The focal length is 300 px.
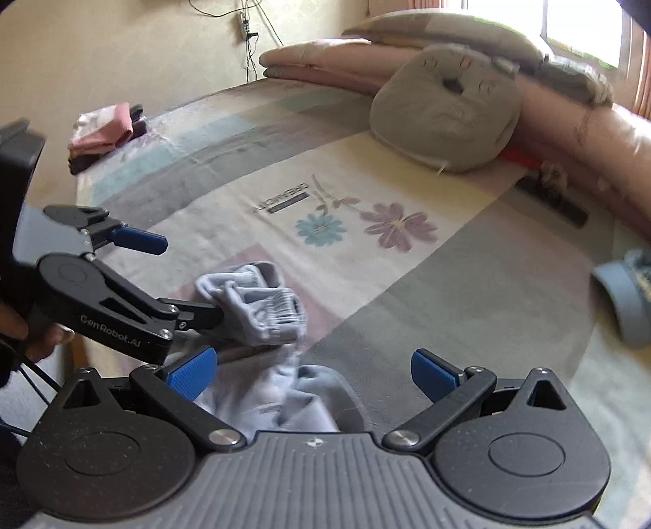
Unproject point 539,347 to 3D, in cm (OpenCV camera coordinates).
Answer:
(24.8, 7.6, 26.2)

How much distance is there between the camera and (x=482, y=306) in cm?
30.7

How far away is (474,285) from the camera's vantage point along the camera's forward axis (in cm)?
32.8

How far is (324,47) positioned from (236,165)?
711 mm

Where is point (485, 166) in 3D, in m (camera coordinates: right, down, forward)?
(0.348, -0.229, 0.522)

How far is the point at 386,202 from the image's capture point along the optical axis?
0.451m

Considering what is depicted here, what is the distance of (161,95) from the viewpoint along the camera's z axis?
1.361 m

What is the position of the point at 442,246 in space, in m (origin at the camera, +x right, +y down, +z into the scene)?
(0.168, -0.042, 0.376)

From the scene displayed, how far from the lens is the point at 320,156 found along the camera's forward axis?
562mm

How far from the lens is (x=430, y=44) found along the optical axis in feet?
2.039

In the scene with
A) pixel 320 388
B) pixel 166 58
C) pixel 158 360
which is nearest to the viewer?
pixel 158 360

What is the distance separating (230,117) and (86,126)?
1.760ft

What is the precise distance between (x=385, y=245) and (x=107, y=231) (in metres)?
0.318

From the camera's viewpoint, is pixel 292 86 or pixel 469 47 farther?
pixel 292 86

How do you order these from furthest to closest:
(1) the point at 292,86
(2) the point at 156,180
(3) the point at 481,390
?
1. (1) the point at 292,86
2. (2) the point at 156,180
3. (3) the point at 481,390

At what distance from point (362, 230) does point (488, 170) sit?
336mm

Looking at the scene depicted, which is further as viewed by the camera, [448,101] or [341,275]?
[448,101]

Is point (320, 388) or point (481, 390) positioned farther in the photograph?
point (320, 388)

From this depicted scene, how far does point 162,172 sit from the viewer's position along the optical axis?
593 millimetres

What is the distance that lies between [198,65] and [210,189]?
4.910 ft

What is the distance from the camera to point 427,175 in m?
0.497

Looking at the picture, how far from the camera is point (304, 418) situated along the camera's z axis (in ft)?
0.594

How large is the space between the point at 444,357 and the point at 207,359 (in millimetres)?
234
